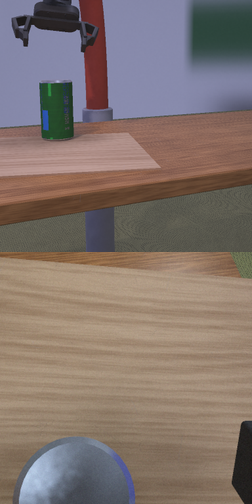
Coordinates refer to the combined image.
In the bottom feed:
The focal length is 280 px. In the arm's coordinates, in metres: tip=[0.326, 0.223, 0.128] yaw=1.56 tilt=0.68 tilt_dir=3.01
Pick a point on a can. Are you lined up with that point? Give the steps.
Can: at (74, 474)
Spot straight below the gripper: (74, 465)
Error right in the picture ≈ 0.000 m
Error up in the picture ≈ -0.005 m
Picture right, in the arm's axes = (cos(yaw), sin(yaw)) = (cos(1.56), sin(1.56)) = (0.011, 1.000)
Picture up, in the arm's axes = (-sin(yaw), cos(yaw)) = (-1.000, 0.011)
Move = error right × picture right + error up × picture up = 0.000 × (0.011, 1.000) + (-0.005) × (-1.000, 0.011) = (0.005, 0.000) m
New position = tip + move = (0.326, 0.223) + (0.005, 0.000) = (0.331, 0.223) m
Length of the move = √(0.005² + 0.000²) = 0.005 m
Lined up (within 0.02 m)? 0.005 < 0.02, so yes
